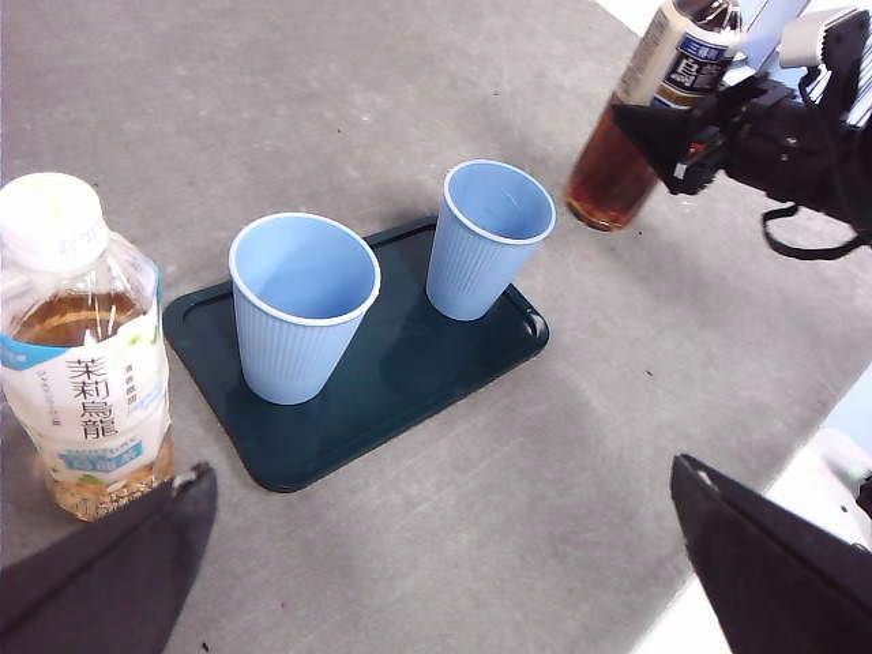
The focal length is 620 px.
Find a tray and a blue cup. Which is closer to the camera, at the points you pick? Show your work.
Tray: at (413, 360), depth ≈ 46.5 cm
Blue cup: at (307, 275), depth ≈ 39.7 cm
Depths: 39.7 < 46.5
Answer: blue cup
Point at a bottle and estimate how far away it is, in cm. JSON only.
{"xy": [86, 374], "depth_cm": 23.1}
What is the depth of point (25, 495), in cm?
33.9
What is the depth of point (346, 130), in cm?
61.2
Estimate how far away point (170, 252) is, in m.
0.462
